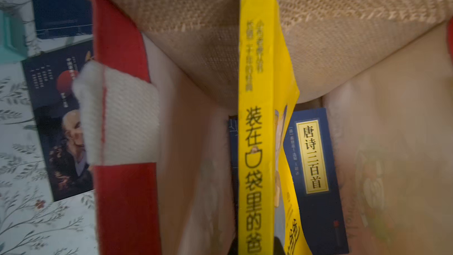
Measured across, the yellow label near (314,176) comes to 3 centimeters.
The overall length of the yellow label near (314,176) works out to 8 centimeters.
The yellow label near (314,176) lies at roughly 22 centimeters from the camera.
